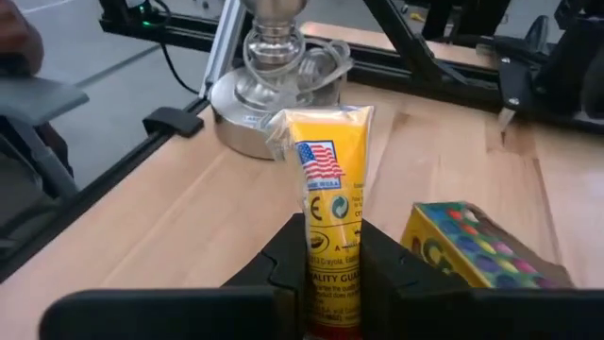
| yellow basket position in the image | not in view |
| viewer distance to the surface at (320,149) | 8.2 centimetres |
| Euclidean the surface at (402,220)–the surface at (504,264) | 14.2 centimetres |
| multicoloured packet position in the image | (472,249) |
